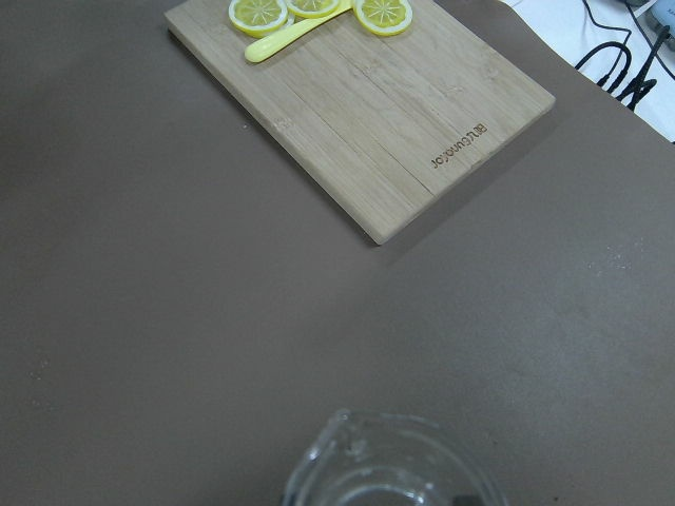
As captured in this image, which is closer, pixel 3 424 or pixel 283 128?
pixel 3 424

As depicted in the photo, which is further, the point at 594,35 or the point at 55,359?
the point at 594,35

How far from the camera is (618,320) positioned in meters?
0.408

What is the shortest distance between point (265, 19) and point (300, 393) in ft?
1.196

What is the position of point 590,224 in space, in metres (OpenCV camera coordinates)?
(0.229, -0.025, 0.445)

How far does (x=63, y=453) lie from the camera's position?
13.44 inches

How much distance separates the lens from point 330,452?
0.348 meters

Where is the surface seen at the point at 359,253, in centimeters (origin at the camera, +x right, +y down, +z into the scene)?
(1.7, 0.2, 41.9)

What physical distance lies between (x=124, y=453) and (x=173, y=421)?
0.038 meters

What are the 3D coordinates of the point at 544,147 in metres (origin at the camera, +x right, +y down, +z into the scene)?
(0.201, -0.102, 0.477)

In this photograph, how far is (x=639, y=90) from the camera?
577 mm

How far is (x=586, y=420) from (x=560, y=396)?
0.025 m

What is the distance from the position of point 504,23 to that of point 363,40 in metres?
0.165

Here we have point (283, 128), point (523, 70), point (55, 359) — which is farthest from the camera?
point (523, 70)

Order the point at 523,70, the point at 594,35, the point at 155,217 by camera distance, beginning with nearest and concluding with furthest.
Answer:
the point at 155,217, the point at 523,70, the point at 594,35

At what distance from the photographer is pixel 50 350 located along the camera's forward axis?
1.212 ft

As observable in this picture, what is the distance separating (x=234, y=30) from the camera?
491mm

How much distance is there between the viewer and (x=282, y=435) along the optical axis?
355 mm

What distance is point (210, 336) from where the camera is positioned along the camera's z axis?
382mm

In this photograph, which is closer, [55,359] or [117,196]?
[55,359]

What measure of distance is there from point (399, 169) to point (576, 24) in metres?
0.457

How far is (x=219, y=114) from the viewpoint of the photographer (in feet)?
1.540

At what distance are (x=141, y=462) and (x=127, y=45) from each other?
1.306 ft
